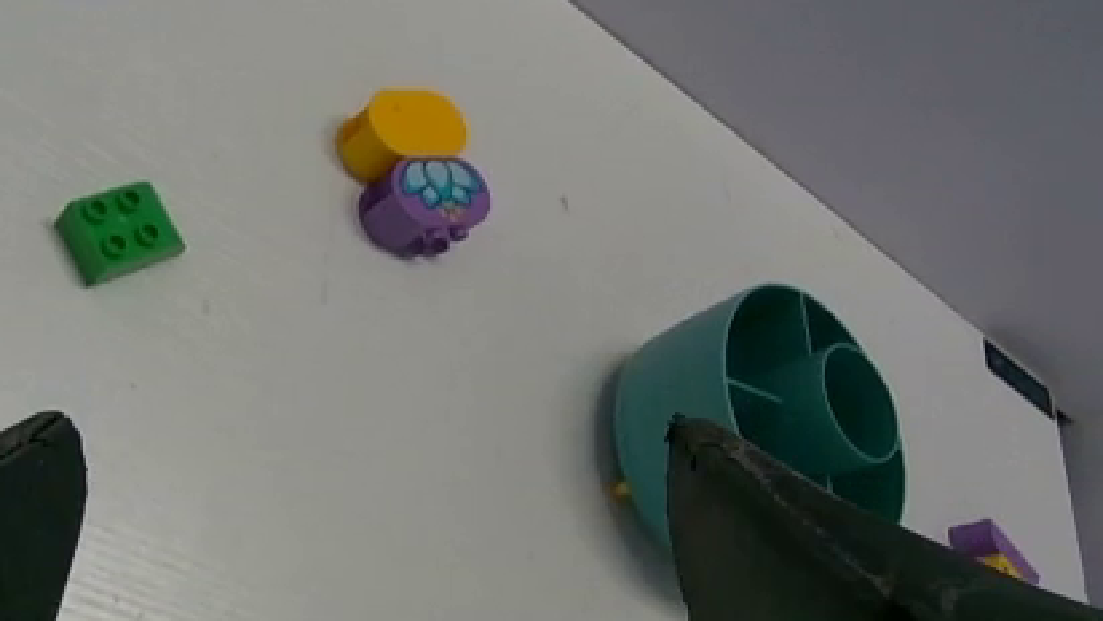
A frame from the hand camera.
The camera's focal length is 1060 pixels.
If things can only be pushed leftward in the camera's view, which of the yellow-orange lego near (408, 121) or the dark green brick near (116, 231) should be pushed to widen the gap between them?
a. the dark green brick b. the yellow-orange lego
Answer: a
Looking from the camera, where would a wedge on the yellow-orange lego near (408, 121) stop it from drifting sideways into the dark green brick near (116, 231), right or left?
a. right b. left
Answer: b
